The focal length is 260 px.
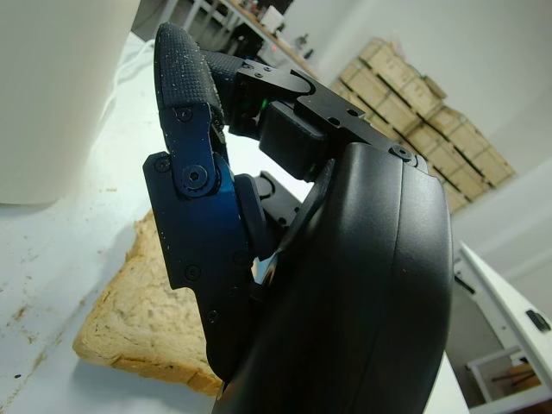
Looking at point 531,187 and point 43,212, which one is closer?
point 43,212

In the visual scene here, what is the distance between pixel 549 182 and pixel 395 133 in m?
1.602

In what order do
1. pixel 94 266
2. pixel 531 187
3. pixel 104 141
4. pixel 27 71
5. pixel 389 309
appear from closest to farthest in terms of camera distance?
pixel 389 309, pixel 27 71, pixel 94 266, pixel 104 141, pixel 531 187

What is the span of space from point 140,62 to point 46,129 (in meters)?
0.367

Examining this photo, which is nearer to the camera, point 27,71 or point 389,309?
point 389,309

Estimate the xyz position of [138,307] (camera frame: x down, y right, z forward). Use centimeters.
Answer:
(6.6, -8.3, 16.5)

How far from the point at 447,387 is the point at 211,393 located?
1.360 feet

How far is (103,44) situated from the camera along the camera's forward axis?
0.439ft

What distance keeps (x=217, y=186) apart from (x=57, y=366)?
154 millimetres

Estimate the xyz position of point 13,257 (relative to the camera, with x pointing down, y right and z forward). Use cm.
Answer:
(3.3, -15.8, 15.7)

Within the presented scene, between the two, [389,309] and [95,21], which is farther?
[95,21]

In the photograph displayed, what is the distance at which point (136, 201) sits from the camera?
247 millimetres

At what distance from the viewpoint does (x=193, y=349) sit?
0.549 ft

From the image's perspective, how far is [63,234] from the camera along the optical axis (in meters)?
0.185

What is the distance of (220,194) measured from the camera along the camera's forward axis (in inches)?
2.74

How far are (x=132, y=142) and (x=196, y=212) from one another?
0.905ft

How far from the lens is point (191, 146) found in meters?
0.068

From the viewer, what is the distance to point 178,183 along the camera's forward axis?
0.068 metres

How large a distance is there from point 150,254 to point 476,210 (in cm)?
358.0

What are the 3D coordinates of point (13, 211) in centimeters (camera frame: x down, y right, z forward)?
(0.5, -17.3, 17.3)

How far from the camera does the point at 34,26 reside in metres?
0.113

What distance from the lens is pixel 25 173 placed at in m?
0.159

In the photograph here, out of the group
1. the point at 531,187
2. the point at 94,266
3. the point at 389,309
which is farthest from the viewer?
the point at 531,187
